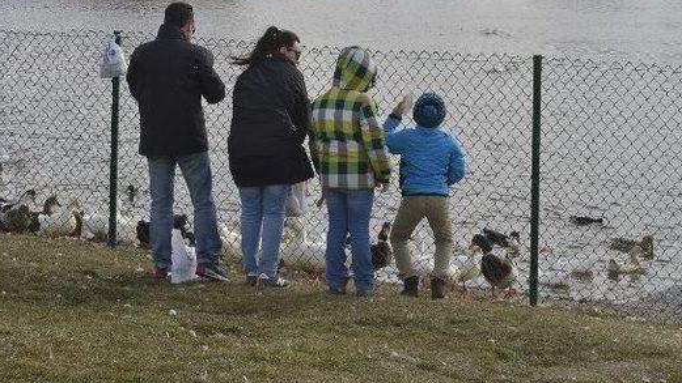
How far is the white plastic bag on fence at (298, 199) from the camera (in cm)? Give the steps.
Opposite edges: (298, 183), (295, 217)
Real span ≈ 21.7 cm
Span in pixels = √((298 − 295)² + (217 − 183)²) = 34 px
Focal length ≈ 1250 px
Depth = focal length × real span / span in pixels = 1250 × 21.7 / 34 = 797.8 cm
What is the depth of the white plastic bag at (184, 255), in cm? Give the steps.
Opposite edges: (179, 229), (179, 283)
Real span ≈ 33.0 cm
Span in pixels = 283 − 229 = 54 px
Depth = focal length × real span / span in pixels = 1250 × 33.0 / 54 = 763.9 cm
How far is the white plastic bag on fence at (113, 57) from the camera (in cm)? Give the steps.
Opposite edges: (113, 36), (113, 78)
Real span ≈ 28.9 cm
Span in pixels = 78 − 36 = 42 px
Depth = focal length × real span / span in pixels = 1250 × 28.9 / 42 = 860.1 cm
